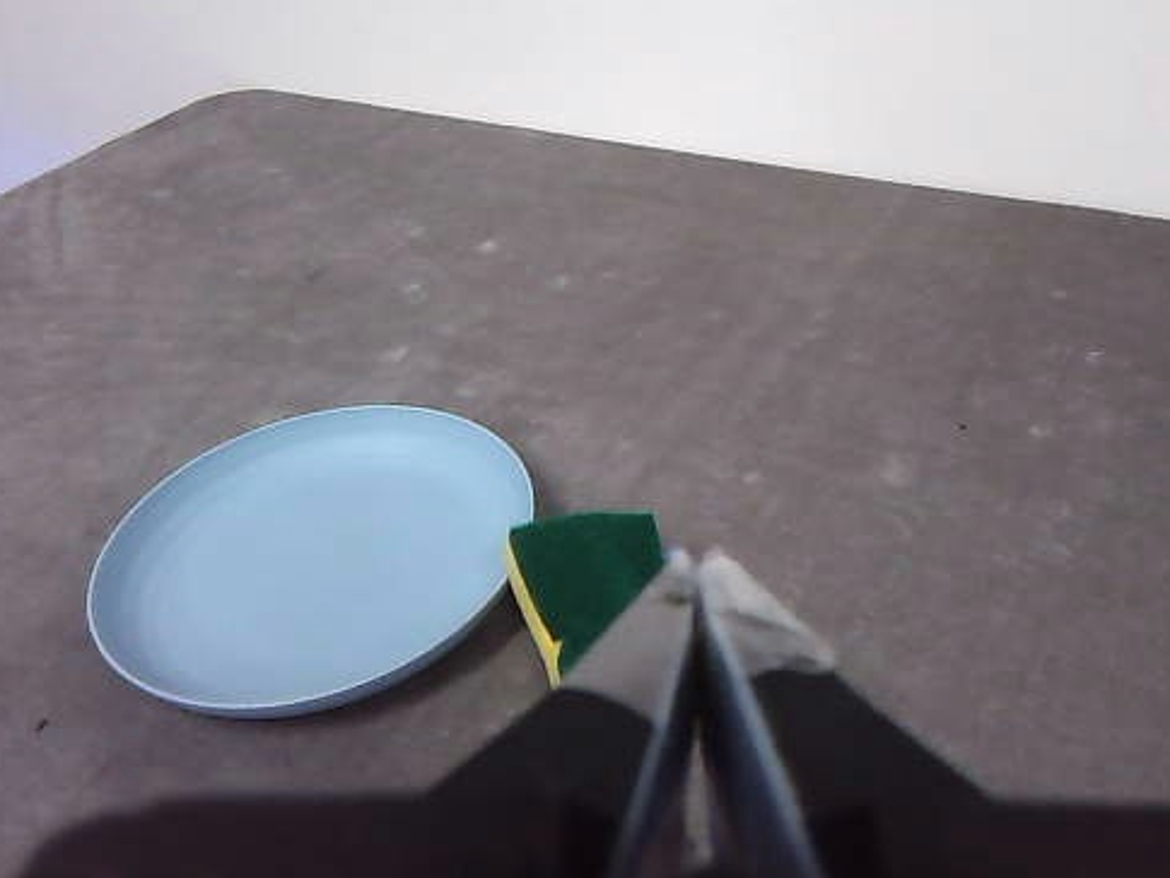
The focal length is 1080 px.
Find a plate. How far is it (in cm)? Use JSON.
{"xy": [307, 553], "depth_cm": 52.1}
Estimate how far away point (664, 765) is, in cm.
10.0
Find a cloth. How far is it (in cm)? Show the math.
Pixel: (580, 580)
Edges: (523, 611), (662, 555)
Span in the image = sqrt((662 - 523)**2 + (611 - 555)**2) = 150 px
Physical span ~ 6.3 cm
Distance from the camera = focal length * physical span / span in the image = 1080 * 6.3 / 150 = 45.4 cm
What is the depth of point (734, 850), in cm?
10.2
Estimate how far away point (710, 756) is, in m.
0.115
